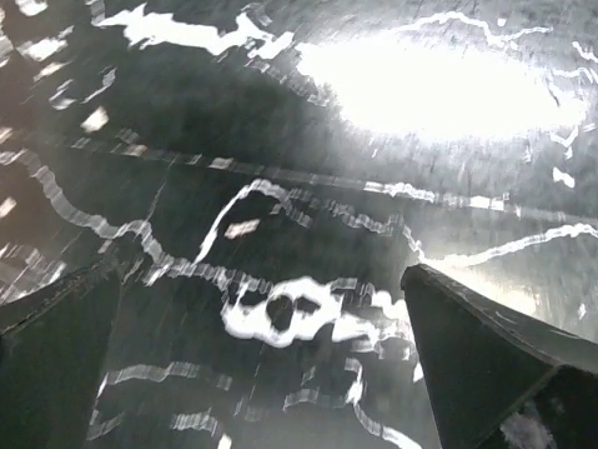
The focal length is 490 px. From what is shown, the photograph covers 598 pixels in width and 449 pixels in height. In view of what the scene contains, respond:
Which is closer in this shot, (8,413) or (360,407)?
(8,413)

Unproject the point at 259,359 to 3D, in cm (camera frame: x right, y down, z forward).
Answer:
(-1.6, 5.2, 19.0)

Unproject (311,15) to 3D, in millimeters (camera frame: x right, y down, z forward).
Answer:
(4, -70, 161)

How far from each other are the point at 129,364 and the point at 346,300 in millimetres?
89

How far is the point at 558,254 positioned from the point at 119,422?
0.596 feet

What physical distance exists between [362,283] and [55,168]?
0.121 meters

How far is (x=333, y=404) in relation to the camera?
0.637 feet

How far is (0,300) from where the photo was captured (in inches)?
7.24

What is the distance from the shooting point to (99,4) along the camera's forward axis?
160 millimetres

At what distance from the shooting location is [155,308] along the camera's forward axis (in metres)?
0.185

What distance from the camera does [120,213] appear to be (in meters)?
0.176

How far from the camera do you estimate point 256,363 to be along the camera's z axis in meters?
0.190

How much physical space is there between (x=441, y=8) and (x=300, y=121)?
0.060 meters

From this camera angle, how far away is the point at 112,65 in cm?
16.4

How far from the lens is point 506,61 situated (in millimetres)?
166

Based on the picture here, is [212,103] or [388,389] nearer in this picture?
[212,103]

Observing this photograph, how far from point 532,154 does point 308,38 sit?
8.7 centimetres

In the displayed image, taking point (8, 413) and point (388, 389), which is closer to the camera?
point (8, 413)

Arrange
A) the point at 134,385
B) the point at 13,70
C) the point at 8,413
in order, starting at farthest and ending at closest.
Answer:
the point at 134,385
the point at 13,70
the point at 8,413

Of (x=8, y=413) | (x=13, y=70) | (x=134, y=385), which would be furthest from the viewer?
(x=134, y=385)

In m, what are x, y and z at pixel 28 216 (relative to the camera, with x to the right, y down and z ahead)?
(-0.102, -0.003, 0.177)

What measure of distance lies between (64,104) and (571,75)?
0.576 feet

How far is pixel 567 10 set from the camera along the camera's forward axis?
162mm
